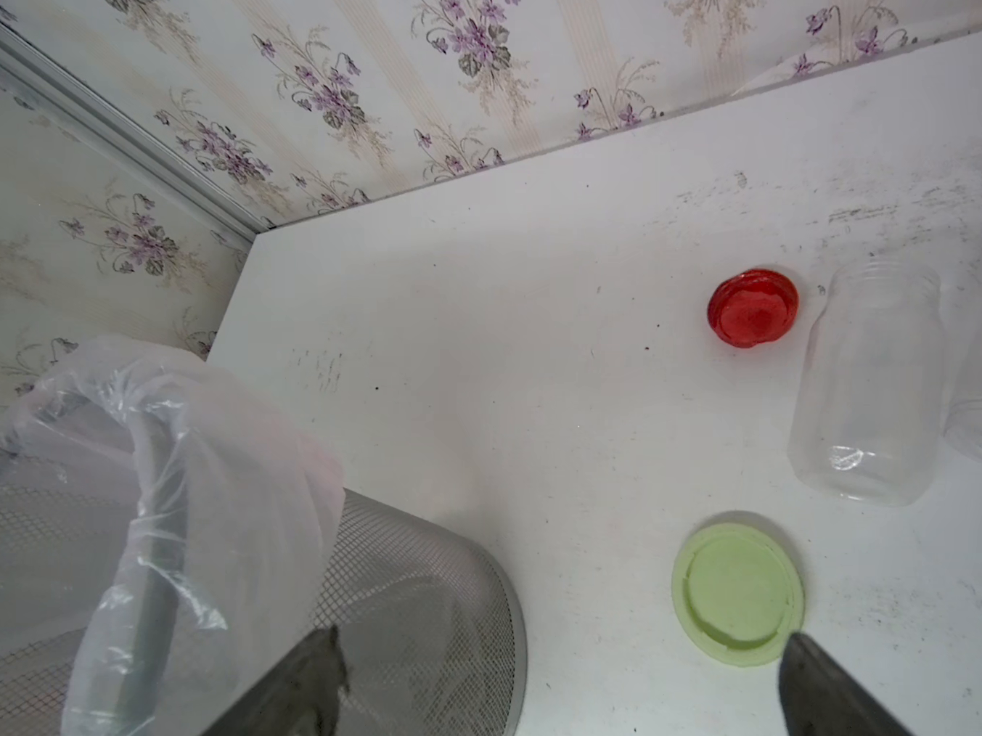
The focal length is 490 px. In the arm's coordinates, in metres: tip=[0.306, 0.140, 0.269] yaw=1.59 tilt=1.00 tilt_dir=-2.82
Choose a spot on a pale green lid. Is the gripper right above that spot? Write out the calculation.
Pale green lid: at (736, 582)
Spot straight below the gripper: (733, 650)
Error right in the image ≈ 0.008 m
Error up in the image ≈ 0.037 m
Image right, in the arm's axes = (cos(yaw), sin(yaw)) = (cos(1.59), sin(1.59)) = (-0.019, 1.000)
Image up, in the arm's axes = (-sin(yaw), cos(yaw)) = (-1.000, -0.019)
Move = error right · image right + error up · image up = 0.008 · (-0.019, 1.000) + 0.037 · (-1.000, -0.019) = (-0.037, 0.007) m
Goal = tip + move = (0.306, 0.140) + (-0.037, 0.007) = (0.269, 0.147) m
Length of the move = √((-0.037)² + 0.007²) = 0.038 m
Lined up (within 0.02 m)? 0.038 ≥ 0.02, so no
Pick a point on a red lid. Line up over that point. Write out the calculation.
Red lid: at (755, 301)
Spot straight below the gripper: (733, 650)
Error right in the image ≈ 0.051 m
Error up in the image ≈ 0.228 m
Image right, in the arm's axes = (cos(yaw), sin(yaw)) = (cos(1.59), sin(1.59)) = (-0.019, 1.000)
Image up, in the arm's axes = (-sin(yaw), cos(yaw)) = (-1.000, -0.019)
Move = error right · image right + error up · image up = 0.051 · (-0.019, 1.000) + 0.228 · (-1.000, -0.019) = (-0.229, 0.047) m
Goal = tip + move = (0.306, 0.140) + (-0.229, 0.047) = (0.077, 0.187) m
Length of the move = √((-0.229)² + 0.047²) = 0.234 m
Lined up already (within 0.02 m)? 0.234 ≥ 0.02, so no
